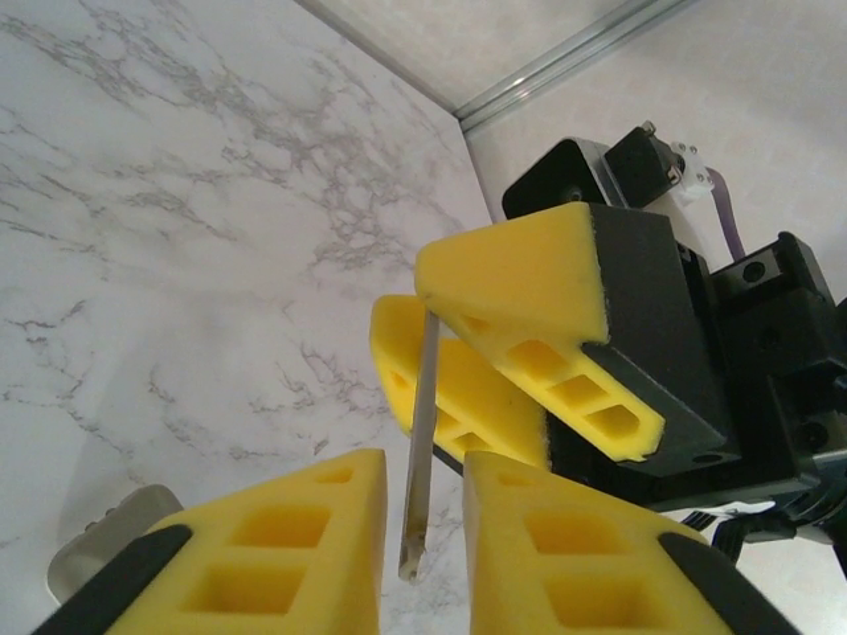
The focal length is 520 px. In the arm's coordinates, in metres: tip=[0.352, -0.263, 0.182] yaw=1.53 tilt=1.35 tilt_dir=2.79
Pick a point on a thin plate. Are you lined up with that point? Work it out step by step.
Thin plate: pixel (420, 398)
Where the gripper would land if lowered straight down: (24, 583)
Error right in the picture ≈ -0.004 m
Error up in the picture ≈ 0.014 m
Picture right, in the arm's axes = (cos(yaw), sin(yaw)) = (cos(1.53), sin(1.53)) = (0.041, 0.999)
Picture up, in the arm's axes = (-sin(yaw), cos(yaw)) = (-0.999, 0.041)
Move = error right × picture right + error up × picture up = -0.004 × (0.041, 0.999) + 0.014 × (-0.999, 0.041) = (-0.014, -0.003) m
Goal = tip + move = (0.352, -0.263) + (-0.014, -0.003) = (0.338, -0.266) m
Distance to move = √((-0.014)² + (-0.003)²) = 0.014 m
Lined up (within 0.02 m)? 0.014 < 0.02, so yes
